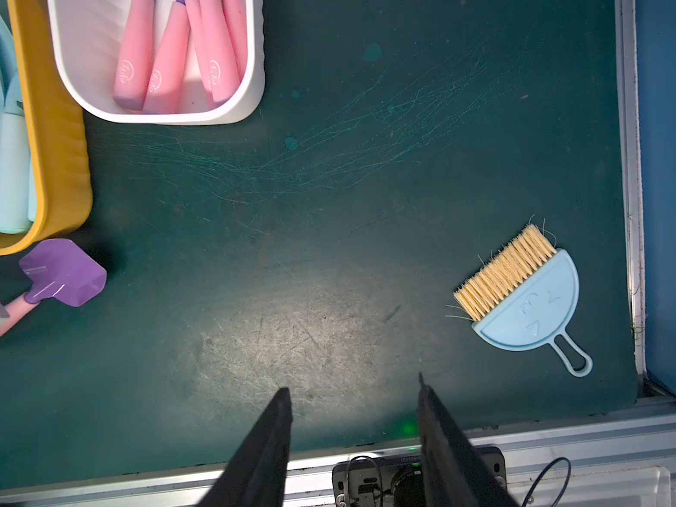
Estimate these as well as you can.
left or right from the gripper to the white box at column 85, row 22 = left
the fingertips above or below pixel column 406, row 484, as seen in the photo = above
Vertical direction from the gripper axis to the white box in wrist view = up
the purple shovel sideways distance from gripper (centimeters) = left: 30.8
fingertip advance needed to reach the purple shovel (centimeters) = 20.1
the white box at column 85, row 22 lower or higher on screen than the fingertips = higher
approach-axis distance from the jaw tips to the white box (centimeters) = 24.3
